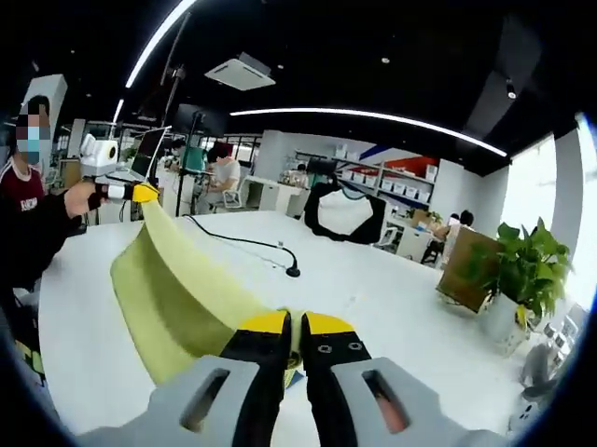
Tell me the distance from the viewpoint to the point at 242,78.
8.4 feet.
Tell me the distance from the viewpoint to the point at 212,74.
7.8 feet.
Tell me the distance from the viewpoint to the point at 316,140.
18.6 feet.
